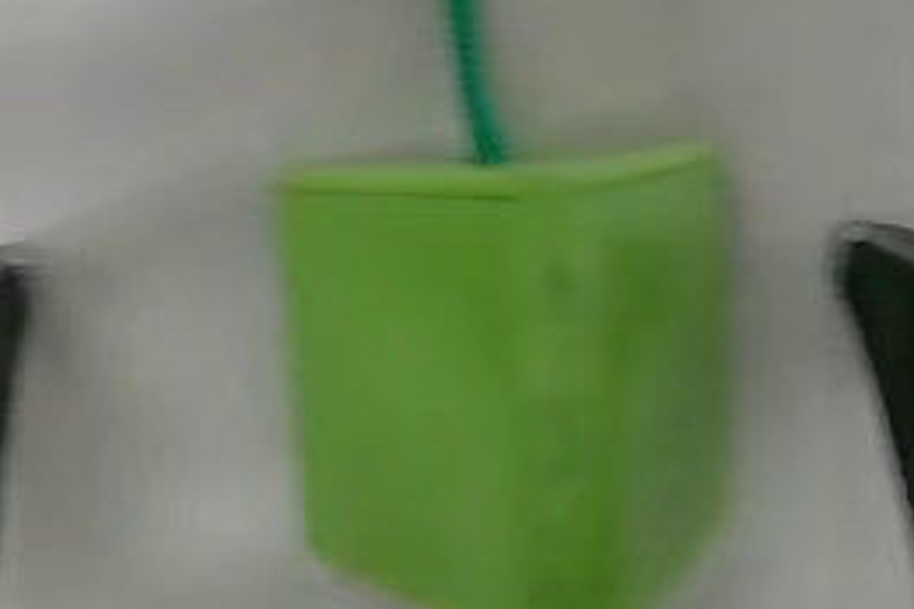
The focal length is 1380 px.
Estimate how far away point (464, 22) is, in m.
0.097
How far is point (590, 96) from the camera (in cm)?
9.7
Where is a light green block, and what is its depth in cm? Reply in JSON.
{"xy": [509, 334], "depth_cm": 8.4}
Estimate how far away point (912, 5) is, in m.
0.096
